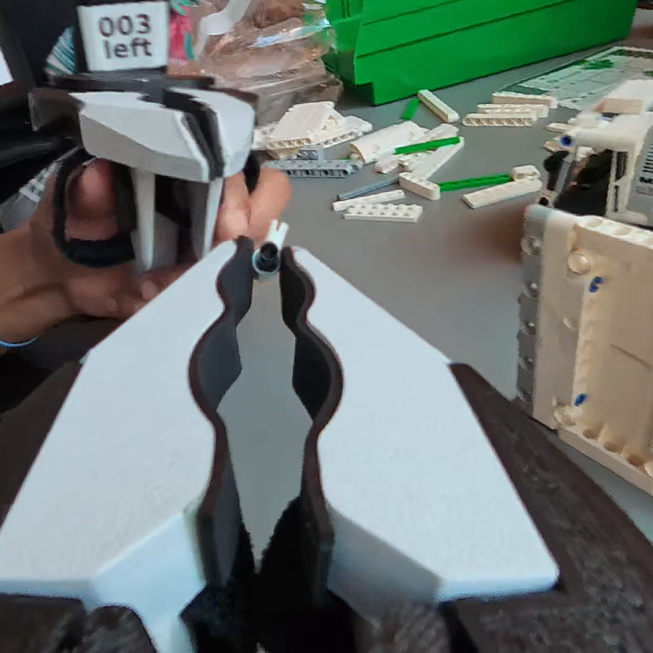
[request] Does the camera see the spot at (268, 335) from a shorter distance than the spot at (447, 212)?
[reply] yes
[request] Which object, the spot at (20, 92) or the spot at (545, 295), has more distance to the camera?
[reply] the spot at (20, 92)
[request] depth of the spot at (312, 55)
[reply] 57.0 cm
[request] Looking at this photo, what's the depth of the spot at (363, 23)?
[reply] 50.8 cm
